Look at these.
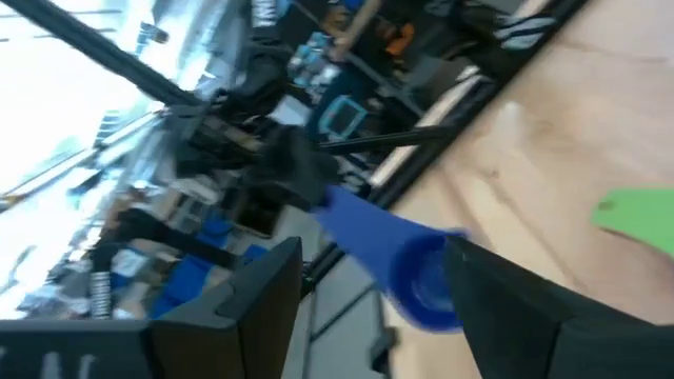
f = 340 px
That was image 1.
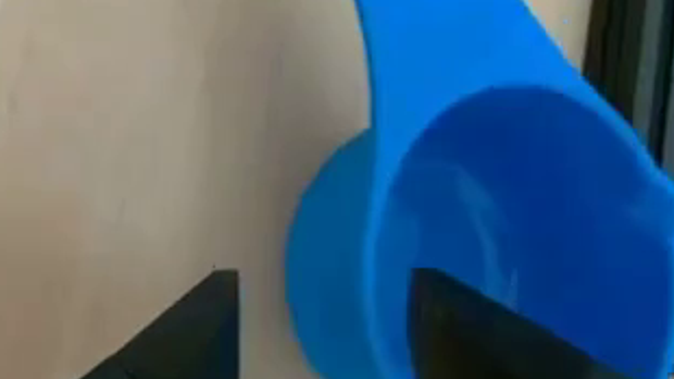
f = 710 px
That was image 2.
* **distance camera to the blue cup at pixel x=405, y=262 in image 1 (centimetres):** 15.9
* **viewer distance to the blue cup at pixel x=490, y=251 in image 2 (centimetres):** 17.4
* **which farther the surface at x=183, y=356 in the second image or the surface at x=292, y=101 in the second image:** surface at x=292, y=101 in the second image
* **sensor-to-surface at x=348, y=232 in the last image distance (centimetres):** 12.7
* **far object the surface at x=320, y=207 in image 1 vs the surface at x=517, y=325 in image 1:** surface at x=320, y=207 in image 1
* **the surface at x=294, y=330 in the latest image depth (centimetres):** 15.7
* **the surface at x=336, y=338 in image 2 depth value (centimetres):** 13.6
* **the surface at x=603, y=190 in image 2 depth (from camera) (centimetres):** 15.5
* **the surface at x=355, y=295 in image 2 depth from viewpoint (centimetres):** 12.2
